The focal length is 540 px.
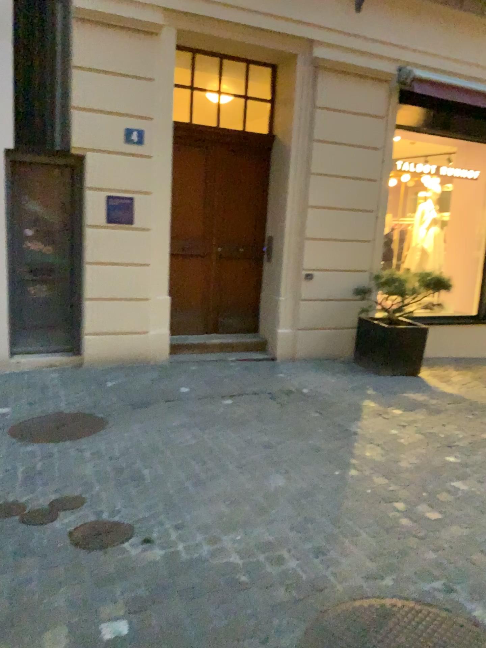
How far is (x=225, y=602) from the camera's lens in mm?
2033

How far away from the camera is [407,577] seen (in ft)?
7.29

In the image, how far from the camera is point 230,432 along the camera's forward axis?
3986 millimetres

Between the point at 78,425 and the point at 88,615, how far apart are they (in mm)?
2242

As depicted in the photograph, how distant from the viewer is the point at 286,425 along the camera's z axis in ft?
13.8

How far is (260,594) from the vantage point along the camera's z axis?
2084mm

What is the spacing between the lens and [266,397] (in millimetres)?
4992

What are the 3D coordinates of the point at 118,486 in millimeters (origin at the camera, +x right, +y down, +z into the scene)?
(-690, 948, 3035)

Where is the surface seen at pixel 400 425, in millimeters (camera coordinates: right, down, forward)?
(1272, 873, 4363)

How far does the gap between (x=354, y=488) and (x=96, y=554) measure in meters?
1.48

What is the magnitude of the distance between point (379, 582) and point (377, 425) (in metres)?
2.22

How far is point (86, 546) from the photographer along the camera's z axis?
2391mm

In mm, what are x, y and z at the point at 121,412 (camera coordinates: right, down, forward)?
(-976, 775, 4387)

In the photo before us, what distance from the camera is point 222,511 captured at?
9.05 feet

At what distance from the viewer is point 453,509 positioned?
9.54 feet

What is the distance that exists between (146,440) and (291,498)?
1261mm
